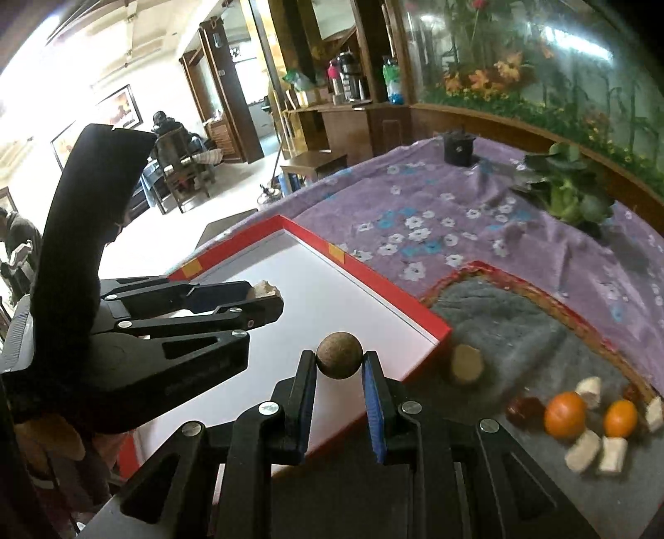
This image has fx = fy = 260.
the spot at x=235, y=149 depth beyond the spot at x=184, y=180 (centimetres): 67.0
closer to camera (the brown ball at pixel x=339, y=355 vs the spot at x=411, y=264): brown ball at pixel x=339, y=355
the spot at x=245, y=343 camera distance (centimetres): 10.7
